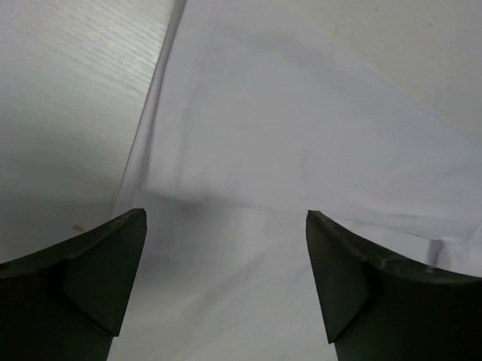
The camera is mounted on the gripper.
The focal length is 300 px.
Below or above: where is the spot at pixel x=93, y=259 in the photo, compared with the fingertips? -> below
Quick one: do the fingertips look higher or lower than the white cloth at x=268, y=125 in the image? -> lower
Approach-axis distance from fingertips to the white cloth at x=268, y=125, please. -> approx. 3.5 inches
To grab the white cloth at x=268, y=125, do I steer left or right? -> right
